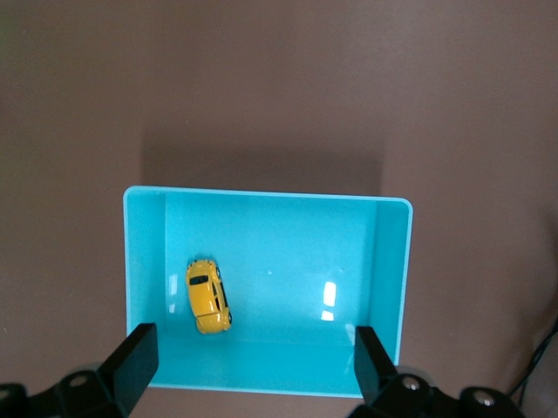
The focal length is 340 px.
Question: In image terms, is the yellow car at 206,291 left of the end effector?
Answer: Yes

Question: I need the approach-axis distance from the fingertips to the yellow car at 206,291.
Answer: Roughly 0.281 m

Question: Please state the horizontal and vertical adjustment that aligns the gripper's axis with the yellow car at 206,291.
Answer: Left: 0.087 m / down: 0.082 m

